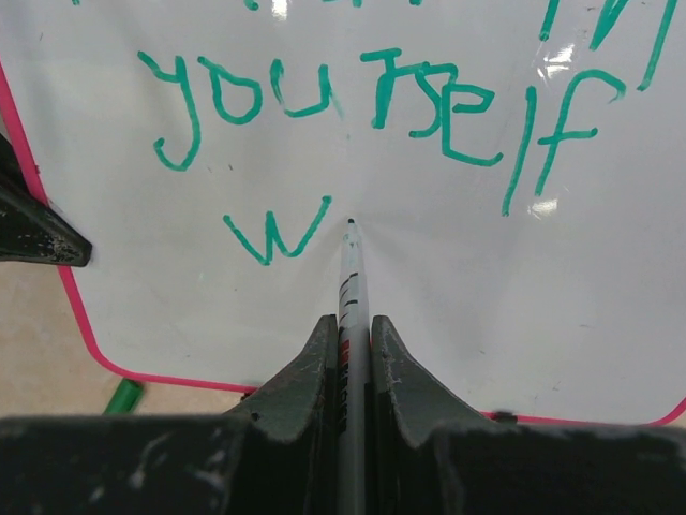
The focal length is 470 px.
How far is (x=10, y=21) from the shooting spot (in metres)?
0.16

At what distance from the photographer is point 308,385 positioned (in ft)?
0.28

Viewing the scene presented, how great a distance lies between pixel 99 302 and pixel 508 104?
21.3 cm

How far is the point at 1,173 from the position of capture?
19.4 centimetres

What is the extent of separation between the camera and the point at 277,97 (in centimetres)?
16.9

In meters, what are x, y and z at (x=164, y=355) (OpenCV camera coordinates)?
(-0.099, 0.055, 0.264)

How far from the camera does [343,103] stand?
168 mm

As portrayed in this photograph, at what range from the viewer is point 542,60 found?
0.15 meters

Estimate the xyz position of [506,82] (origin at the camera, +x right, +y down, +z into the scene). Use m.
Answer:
(0.057, -0.061, 0.158)

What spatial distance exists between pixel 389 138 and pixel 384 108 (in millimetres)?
12

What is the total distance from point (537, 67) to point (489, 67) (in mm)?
16

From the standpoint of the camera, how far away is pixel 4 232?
202mm

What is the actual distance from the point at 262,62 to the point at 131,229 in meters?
0.10

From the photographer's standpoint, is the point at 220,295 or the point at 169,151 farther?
the point at 220,295

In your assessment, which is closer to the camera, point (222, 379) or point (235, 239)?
point (235, 239)

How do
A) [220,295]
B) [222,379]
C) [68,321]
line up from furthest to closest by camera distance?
1. [68,321]
2. [222,379]
3. [220,295]

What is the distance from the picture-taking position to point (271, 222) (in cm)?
20.2

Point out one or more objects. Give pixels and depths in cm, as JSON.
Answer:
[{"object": "slim white marker", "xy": [352, 279], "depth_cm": 16.2}]
